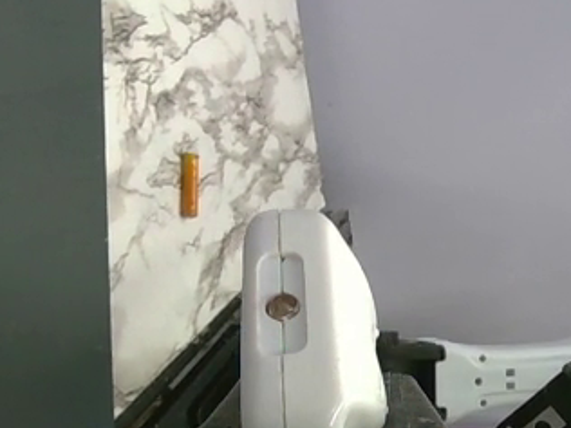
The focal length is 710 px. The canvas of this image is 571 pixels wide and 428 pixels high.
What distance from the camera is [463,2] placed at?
2.318ft

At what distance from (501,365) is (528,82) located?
1.048ft

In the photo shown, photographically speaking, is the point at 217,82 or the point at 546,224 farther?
the point at 546,224

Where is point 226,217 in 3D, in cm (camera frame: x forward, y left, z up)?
(55.8, 4.4, -0.4)

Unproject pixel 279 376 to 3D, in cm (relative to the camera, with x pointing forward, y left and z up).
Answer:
(9.7, 0.1, -2.2)

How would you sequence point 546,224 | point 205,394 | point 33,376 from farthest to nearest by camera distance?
1. point 546,224
2. point 205,394
3. point 33,376

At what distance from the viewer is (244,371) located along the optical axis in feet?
0.33

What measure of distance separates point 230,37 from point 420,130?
0.848 ft

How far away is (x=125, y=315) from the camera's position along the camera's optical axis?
0.42m

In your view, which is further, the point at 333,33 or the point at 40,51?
the point at 333,33

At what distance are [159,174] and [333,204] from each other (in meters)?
0.37

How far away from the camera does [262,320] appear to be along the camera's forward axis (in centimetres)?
10.3

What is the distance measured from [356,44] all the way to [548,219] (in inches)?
10.74

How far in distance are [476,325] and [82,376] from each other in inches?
22.83

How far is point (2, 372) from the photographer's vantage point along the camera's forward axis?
0.27m

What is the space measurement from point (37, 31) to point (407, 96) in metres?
0.50

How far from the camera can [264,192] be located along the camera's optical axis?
0.63m

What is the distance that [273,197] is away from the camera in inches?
25.69

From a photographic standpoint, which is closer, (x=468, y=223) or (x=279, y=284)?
(x=279, y=284)

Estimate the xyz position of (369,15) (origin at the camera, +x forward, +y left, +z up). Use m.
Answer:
(0.741, -0.087, 0.200)

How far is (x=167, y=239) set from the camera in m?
0.47

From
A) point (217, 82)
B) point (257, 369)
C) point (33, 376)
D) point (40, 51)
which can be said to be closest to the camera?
point (257, 369)

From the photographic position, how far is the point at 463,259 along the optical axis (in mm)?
782
